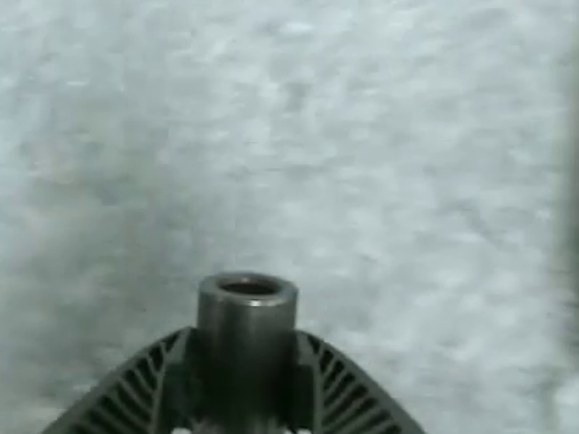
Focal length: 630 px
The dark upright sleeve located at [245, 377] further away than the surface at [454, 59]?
No
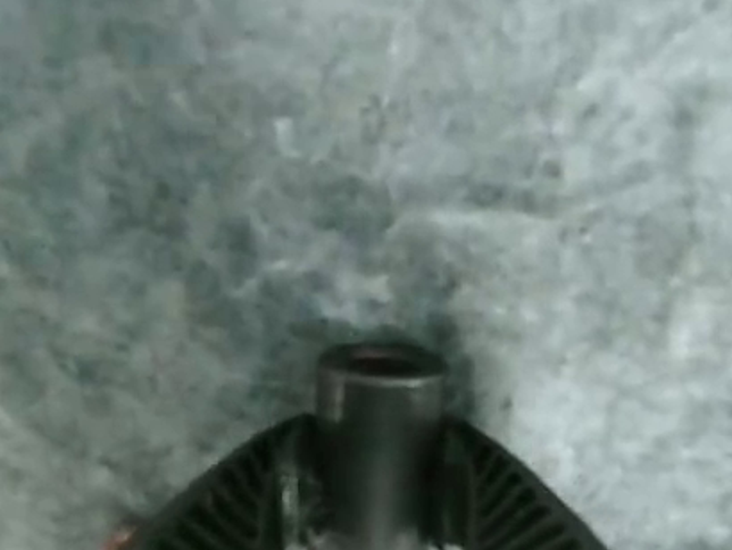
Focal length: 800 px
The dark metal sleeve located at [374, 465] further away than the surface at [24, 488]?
No
